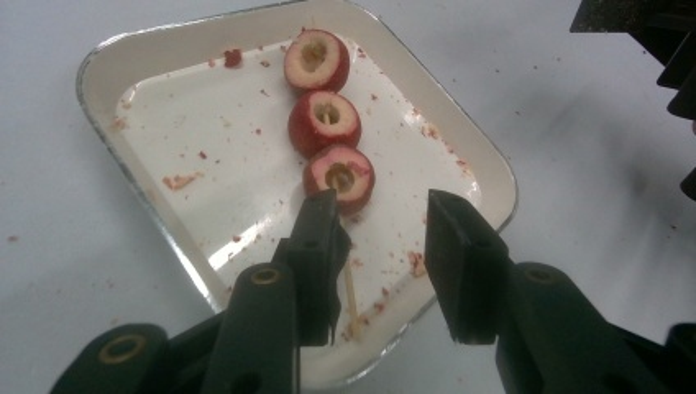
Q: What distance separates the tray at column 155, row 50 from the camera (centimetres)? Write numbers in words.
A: Fourteen centimetres
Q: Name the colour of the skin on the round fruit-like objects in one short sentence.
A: Their skin is red.
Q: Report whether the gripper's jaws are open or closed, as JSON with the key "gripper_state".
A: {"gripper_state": "open"}
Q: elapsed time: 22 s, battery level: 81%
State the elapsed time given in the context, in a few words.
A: 22 seconds
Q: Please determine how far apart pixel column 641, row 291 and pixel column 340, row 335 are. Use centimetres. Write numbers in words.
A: Eighteen centimetres
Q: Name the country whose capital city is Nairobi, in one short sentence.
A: Nairobi is the capital of Kenya.
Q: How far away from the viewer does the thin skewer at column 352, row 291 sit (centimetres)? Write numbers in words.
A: Fourteen centimetres
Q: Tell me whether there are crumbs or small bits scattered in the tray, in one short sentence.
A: Yes, small bits are scattered across the tray.
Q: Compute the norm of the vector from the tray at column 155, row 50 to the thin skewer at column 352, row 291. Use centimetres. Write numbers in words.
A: Thirteen centimetres
